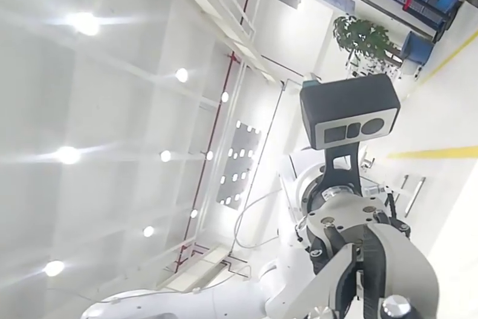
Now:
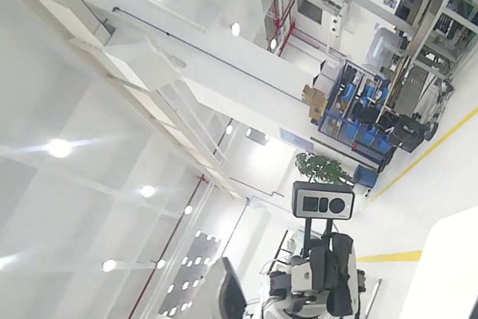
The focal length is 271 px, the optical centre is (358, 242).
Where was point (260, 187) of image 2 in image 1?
[294, 68]
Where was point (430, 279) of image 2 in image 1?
out of view
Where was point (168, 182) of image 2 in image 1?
[200, 63]
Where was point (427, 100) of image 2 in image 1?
out of view
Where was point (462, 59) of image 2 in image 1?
out of view
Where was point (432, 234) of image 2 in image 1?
out of view
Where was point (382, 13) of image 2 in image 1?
out of view
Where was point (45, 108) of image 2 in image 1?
out of view
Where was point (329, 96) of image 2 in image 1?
out of view
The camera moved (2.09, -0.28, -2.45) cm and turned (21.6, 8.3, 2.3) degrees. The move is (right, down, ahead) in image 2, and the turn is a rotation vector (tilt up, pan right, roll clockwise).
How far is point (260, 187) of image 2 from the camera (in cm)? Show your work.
In image 1: (294, 68)
Lens distortion: small
Corrected for the turn = (294, 68) rotated by (-21.6, -8.3, -2.3) degrees = (259, 188)
Parallax in x = 259 - 260 = -1 px, too small to triangulate
Depth ≈ 801.0 cm
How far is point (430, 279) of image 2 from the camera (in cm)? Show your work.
In image 1: out of view, so can't triangulate
Depth ≈ 66.1 cm
